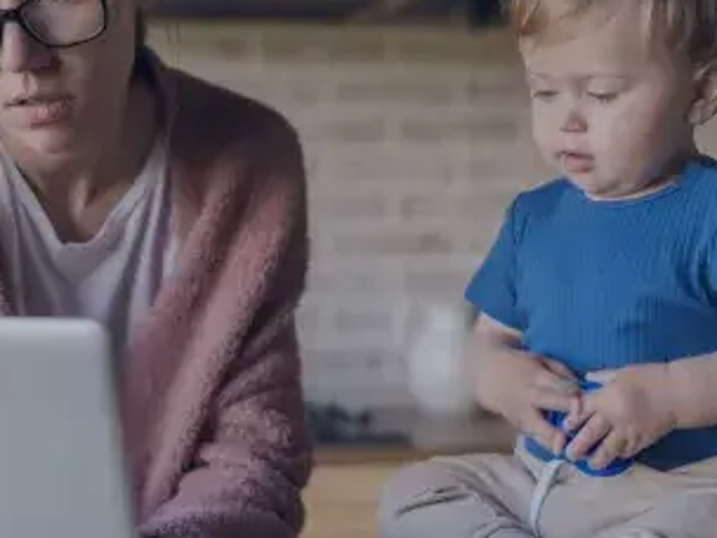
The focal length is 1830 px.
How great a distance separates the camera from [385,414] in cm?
351

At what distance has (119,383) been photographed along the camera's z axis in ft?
2.68

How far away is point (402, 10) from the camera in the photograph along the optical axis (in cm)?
354

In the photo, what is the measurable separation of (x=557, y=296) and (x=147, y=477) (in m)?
0.37

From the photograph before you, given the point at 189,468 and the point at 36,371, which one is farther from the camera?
the point at 189,468

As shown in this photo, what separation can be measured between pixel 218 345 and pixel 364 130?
2.21 metres

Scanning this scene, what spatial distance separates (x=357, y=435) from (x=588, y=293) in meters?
1.93

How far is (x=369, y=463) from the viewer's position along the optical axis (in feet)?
10.1

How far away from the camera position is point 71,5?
1.33 m

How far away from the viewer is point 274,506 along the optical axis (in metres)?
1.37

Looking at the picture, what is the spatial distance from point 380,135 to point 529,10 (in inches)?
91.0

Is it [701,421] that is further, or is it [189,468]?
[189,468]

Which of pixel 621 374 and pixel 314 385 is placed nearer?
pixel 621 374

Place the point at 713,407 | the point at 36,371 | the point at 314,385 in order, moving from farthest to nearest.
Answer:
the point at 314,385, the point at 713,407, the point at 36,371

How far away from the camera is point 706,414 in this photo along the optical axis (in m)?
1.22

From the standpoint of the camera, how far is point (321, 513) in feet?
10.1

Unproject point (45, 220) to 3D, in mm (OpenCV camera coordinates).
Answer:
(-253, -39, 1483)

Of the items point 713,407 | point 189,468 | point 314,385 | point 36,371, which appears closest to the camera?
point 36,371

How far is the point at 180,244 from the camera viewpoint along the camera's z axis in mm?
1501

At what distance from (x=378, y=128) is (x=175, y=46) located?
0.44 metres

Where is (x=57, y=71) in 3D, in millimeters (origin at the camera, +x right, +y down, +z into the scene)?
(-219, -143, 1332)

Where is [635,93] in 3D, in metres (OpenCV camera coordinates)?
(0.20, -0.13, 1.30)

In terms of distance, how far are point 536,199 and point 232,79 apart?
7.22 feet
